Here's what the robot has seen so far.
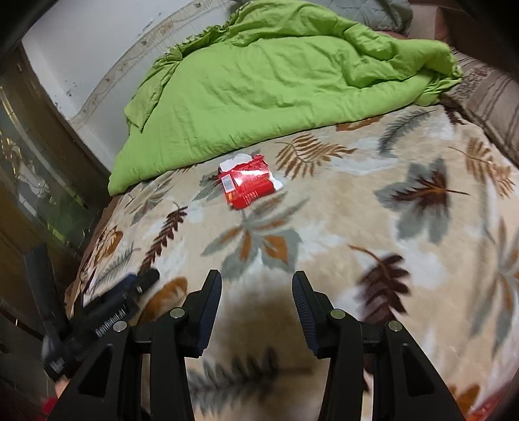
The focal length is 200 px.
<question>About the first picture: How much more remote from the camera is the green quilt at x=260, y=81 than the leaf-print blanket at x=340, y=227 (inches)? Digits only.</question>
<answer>8.0</answer>
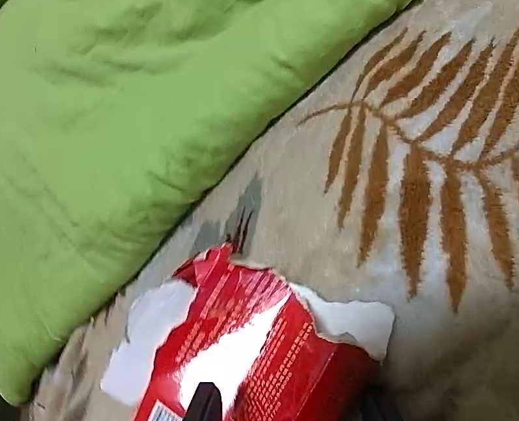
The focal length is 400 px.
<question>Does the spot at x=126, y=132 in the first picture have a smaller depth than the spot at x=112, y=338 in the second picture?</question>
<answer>no</answer>
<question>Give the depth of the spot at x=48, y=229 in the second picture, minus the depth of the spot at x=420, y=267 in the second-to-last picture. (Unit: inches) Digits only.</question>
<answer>8.2</answer>
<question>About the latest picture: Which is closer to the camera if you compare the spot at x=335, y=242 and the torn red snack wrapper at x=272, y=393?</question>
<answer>torn red snack wrapper at x=272, y=393</answer>
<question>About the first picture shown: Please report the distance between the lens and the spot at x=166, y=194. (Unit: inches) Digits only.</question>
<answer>18.8</answer>
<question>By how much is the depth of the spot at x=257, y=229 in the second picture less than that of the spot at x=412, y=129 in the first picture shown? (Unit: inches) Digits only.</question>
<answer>2.4</answer>
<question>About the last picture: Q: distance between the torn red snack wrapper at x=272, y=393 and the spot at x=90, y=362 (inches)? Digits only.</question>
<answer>12.4</answer>
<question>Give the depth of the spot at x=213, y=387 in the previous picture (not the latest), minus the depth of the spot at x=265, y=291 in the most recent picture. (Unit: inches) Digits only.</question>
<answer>1.2</answer>
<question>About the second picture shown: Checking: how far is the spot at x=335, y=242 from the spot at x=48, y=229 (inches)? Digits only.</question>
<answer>12.3</answer>
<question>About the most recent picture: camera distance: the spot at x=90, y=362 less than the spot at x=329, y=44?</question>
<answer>no</answer>
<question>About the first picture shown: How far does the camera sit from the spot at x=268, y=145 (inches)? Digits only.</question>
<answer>16.6</answer>
